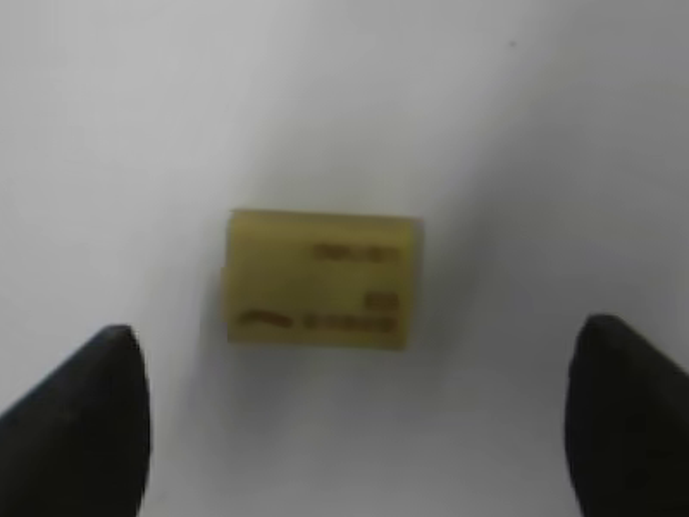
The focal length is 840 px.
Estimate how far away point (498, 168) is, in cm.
14.8
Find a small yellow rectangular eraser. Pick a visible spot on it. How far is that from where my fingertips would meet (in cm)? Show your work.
Where the fingertips would meet: pixel (360, 385), depth: about 12.1 cm
Small yellow rectangular eraser: pixel (321, 278), depth: about 14.1 cm
Forward = object depth - fingertip depth = 14.1 - 12.1 = 2.0 cm
Right of the fingertips: about -0.7 cm
Down from the fingertips: about -1.4 cm
Distance = sqrt(forward^2 + right^2 + down^2) = sqrt(2.0^2 + (-0.7)^2 + (-1.4)^2) = 2.5 cm
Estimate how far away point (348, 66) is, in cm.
14.3
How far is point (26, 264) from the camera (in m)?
0.150
